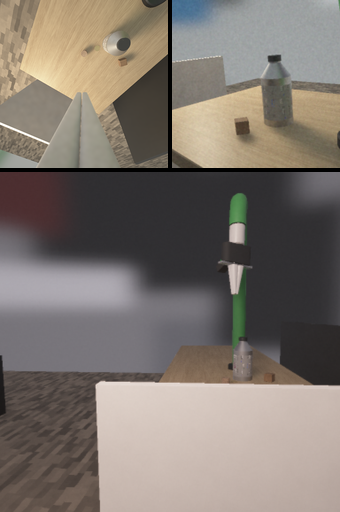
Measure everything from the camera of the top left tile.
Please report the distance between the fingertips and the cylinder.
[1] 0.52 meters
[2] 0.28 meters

[2] 0.28 meters

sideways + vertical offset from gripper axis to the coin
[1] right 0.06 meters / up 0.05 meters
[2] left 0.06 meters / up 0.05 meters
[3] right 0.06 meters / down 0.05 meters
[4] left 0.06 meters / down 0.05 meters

[1] right 0.06 meters / up 0.05 meters

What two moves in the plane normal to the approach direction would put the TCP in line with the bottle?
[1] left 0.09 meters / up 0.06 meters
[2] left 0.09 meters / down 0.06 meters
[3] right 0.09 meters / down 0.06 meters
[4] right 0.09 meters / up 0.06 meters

[4] right 0.09 meters / up 0.06 meters

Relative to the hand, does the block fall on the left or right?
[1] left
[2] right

[2] right

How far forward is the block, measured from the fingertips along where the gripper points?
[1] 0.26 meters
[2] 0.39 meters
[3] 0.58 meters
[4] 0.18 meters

[1] 0.26 meters

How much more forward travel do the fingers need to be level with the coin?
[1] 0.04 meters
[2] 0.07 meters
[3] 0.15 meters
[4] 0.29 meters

[4] 0.29 meters

